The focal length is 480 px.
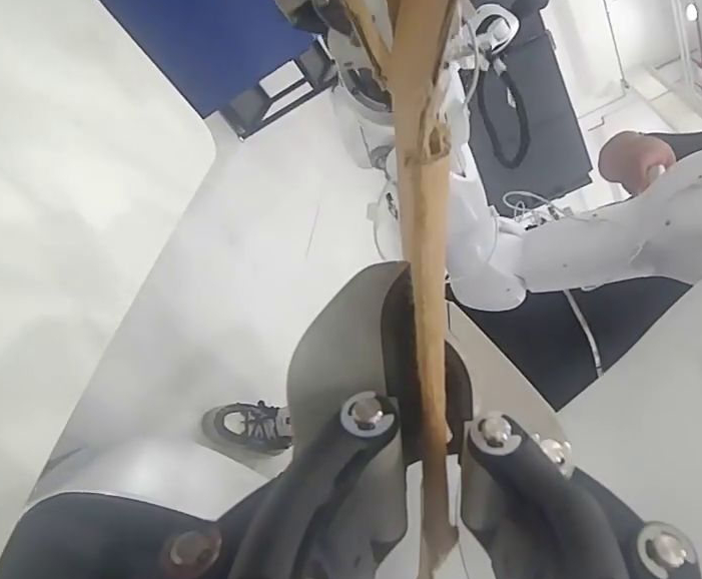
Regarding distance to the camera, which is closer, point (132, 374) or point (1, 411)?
point (1, 411)

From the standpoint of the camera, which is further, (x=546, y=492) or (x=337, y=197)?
(x=337, y=197)

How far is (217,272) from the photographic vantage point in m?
1.64

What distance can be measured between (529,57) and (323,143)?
2329 mm

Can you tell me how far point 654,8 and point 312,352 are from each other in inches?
310.04

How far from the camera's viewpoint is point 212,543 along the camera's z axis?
7.4 centimetres

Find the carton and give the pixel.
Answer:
(422,202)

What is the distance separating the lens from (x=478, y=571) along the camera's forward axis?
36.7 cm

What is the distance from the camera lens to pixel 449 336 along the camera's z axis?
0.372ft

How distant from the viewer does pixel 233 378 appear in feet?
4.91

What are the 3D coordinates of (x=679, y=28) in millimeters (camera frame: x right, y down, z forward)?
(4222, -3431, 5609)

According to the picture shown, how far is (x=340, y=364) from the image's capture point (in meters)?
0.11

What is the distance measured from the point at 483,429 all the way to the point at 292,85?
7.611ft

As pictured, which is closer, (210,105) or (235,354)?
(210,105)

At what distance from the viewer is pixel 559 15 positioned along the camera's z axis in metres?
5.96

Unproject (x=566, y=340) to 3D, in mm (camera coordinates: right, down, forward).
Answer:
(384, 90, 810)

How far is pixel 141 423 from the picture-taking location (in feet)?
3.92

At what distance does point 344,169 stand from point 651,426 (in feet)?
9.08
